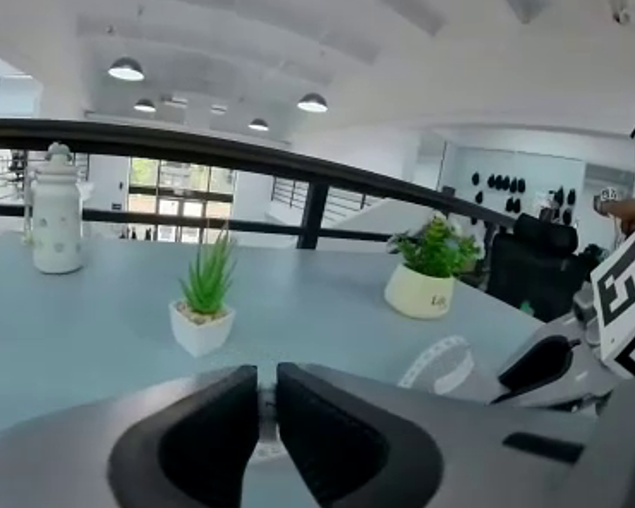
What's the depth of pixel 318,275 in this frame (inches)?
Answer: It's 22.1 in away.
Can you tell how far pixel 328,229 is from the camera (inches)?
Answer: It's about 36.4 in away.
distance from pixel 174,48 to pixel 411,297 (inches)?
Answer: Estimated: 214.9 in.
How far is pixel 174,48 from me, looking through this camera (inches)?
Answer: I'd say 134.3 in.
Please tell me the depth of pixel 57,79 as seen from the camera. Give it in inches.
Answer: Its depth is about 97.2 in.
What depth would a depth sensor at the camera report for pixel 198,328 (inches)?
Answer: I'd estimate 8.6 in.
Which sits further from the lens, pixel 411,297 or pixel 452,302?
Answer: Pixel 452,302 is further.
